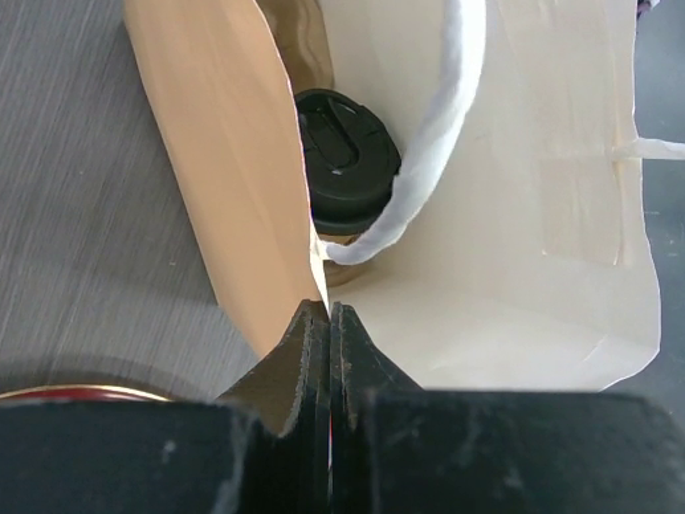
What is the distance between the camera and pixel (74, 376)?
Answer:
~35.5 cm.
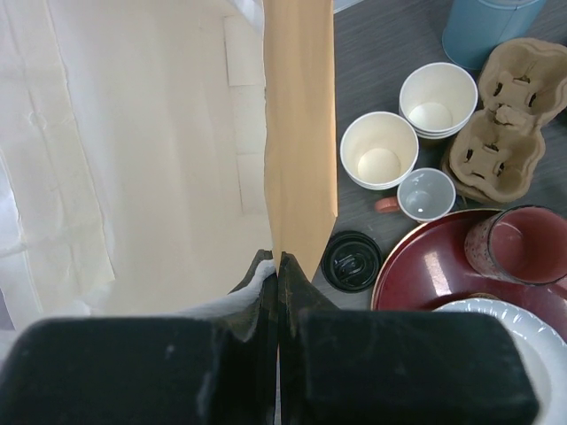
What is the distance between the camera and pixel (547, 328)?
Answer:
~43.1 cm.
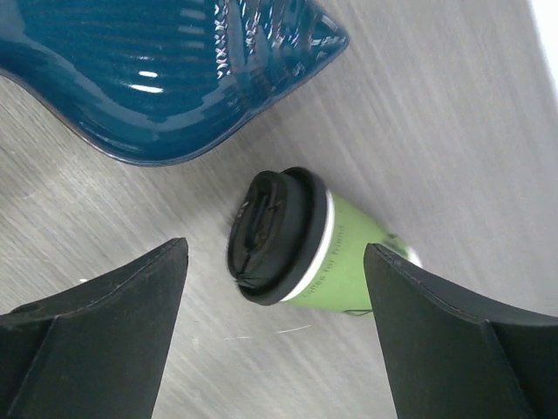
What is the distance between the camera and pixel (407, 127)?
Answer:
~27.5 cm.
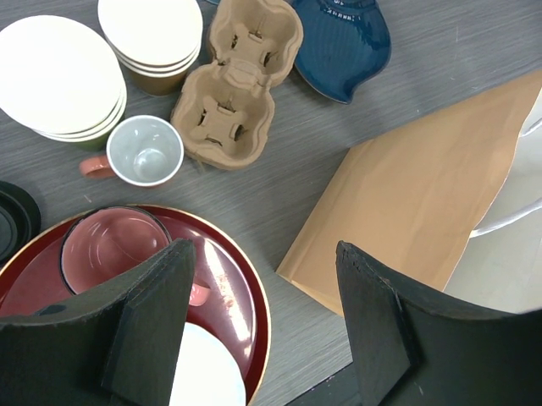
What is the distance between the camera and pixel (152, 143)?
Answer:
~37.8 cm.
